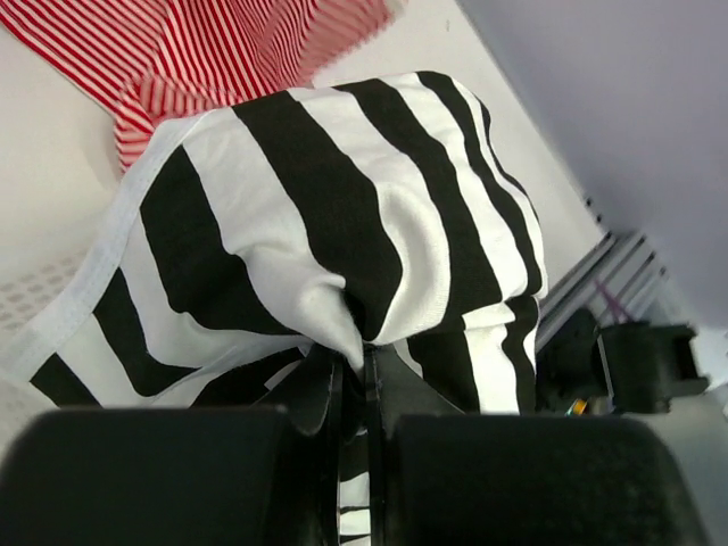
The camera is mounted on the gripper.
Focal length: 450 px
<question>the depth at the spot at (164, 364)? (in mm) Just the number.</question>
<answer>137</answer>
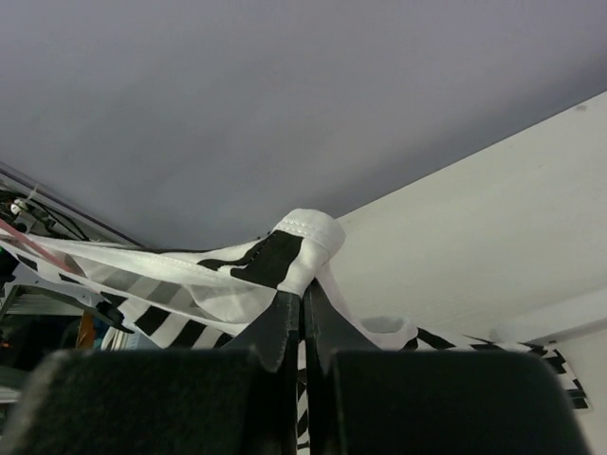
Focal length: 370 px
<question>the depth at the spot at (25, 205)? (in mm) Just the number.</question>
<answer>650</answer>
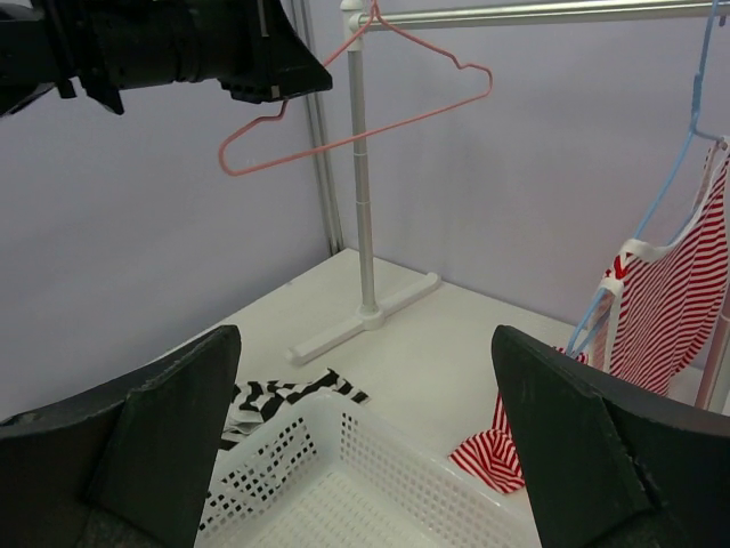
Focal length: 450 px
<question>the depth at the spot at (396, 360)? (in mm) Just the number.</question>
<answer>779</answer>
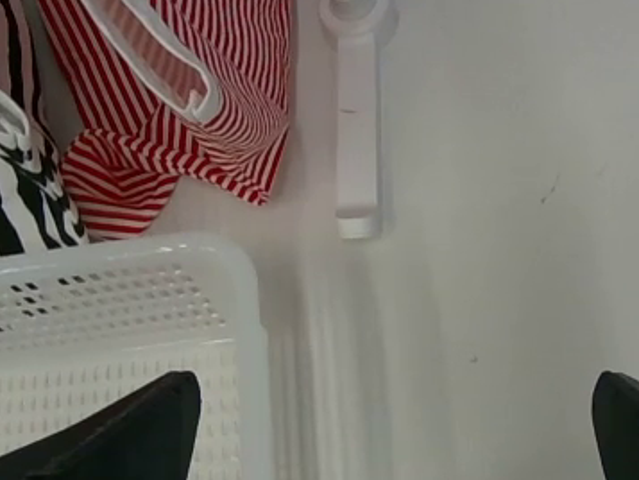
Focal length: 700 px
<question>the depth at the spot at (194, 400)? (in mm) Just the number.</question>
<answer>155</answer>
